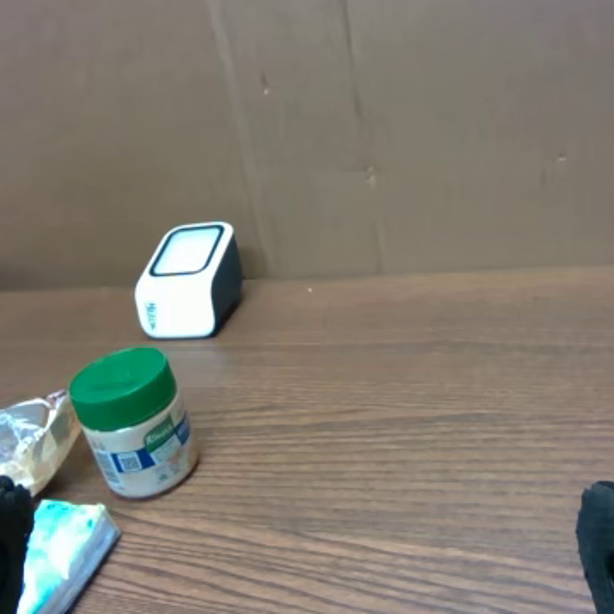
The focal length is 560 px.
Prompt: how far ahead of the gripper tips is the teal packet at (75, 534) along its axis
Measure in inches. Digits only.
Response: 6

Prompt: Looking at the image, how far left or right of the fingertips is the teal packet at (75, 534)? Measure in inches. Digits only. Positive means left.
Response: +6

